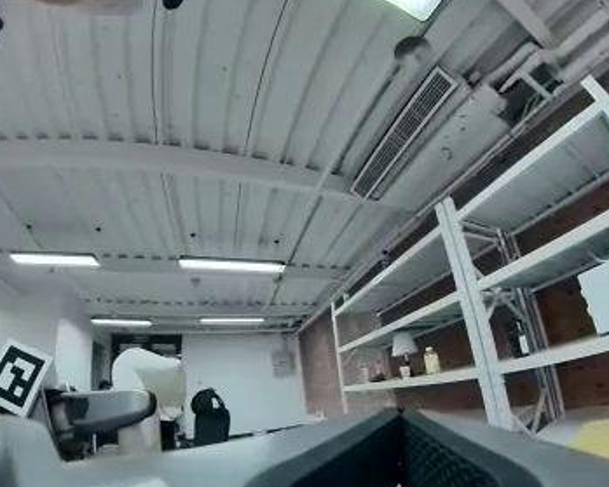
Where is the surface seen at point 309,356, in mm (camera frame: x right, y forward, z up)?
(11, 5810, -2562)

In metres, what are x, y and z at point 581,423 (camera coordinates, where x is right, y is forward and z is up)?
(1.221, 0.578, -0.848)

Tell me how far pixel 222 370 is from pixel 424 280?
5.537 metres

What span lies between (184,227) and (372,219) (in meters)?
2.149

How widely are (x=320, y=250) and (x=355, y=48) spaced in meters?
2.635

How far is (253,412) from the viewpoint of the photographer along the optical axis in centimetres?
563.8

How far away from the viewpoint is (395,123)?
1688mm

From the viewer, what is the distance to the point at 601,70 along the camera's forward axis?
0.793 m

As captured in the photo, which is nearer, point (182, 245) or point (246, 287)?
point (182, 245)

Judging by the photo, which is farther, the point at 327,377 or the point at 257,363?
the point at 257,363

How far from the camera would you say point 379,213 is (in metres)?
2.982

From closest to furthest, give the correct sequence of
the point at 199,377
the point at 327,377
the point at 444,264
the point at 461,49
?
the point at 461,49 < the point at 444,264 < the point at 327,377 < the point at 199,377

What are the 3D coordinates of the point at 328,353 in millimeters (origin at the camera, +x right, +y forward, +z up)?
(368, 4689, -2031)

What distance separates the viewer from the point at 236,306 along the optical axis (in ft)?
17.812

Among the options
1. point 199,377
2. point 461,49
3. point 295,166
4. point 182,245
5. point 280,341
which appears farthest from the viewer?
point 280,341

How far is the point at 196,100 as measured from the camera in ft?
5.874

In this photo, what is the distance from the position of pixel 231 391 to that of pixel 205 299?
93.55 inches

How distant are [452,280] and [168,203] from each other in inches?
108.52

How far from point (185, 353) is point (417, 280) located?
5.803 metres

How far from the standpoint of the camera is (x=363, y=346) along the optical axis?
2422 millimetres

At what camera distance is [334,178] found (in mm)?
2387

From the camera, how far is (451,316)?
1694mm

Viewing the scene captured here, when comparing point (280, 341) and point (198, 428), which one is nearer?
point (198, 428)
